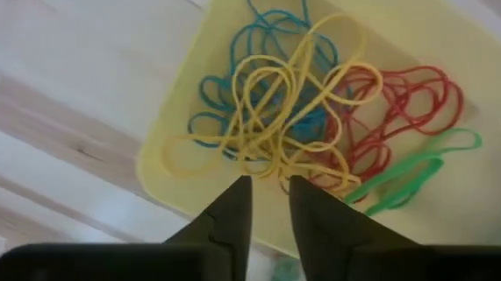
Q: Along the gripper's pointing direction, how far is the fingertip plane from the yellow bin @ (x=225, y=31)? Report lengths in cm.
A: 8.0
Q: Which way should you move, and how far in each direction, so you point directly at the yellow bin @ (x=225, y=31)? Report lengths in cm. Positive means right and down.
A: (-2.2, -5.6)
